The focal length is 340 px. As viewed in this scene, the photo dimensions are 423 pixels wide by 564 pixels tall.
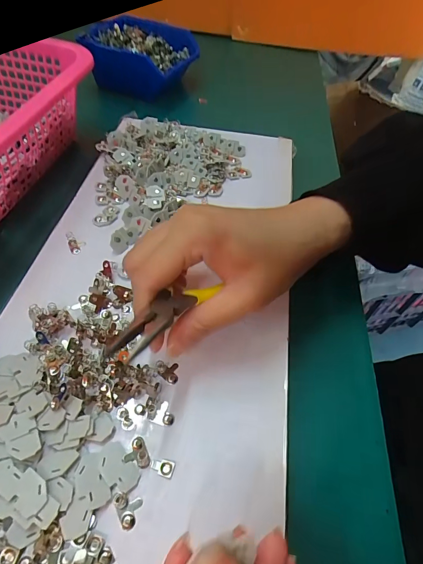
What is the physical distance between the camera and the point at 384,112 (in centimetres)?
103.8

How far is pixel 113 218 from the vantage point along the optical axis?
30.4 centimetres

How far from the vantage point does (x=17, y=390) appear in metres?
0.203

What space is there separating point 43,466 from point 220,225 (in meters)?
0.163

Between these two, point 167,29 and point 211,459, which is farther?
point 167,29

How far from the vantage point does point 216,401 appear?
0.213m

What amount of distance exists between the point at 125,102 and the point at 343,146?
76.1 cm

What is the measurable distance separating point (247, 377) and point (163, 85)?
0.409m

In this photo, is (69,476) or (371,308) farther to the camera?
(371,308)

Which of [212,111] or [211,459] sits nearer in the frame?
[211,459]

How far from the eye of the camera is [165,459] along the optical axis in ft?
0.628

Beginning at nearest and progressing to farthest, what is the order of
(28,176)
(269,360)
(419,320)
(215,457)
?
(215,457) < (269,360) < (28,176) < (419,320)

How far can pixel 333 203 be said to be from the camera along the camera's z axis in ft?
0.747

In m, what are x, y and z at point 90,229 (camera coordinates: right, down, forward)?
(-0.106, -0.046, 0.294)

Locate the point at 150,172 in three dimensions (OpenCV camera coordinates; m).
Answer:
(-0.060, -0.108, 0.331)

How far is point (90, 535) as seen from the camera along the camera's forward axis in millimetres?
167

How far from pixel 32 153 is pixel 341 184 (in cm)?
28.5

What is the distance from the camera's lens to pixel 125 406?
0.206 metres

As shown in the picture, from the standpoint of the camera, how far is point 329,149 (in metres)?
1.130

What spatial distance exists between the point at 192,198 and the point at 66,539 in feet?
0.877

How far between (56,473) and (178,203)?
0.725ft

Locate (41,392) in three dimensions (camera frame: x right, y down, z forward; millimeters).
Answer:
(-103, 67, 204)

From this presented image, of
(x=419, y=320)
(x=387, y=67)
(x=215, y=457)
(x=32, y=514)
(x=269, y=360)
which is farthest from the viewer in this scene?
(x=387, y=67)
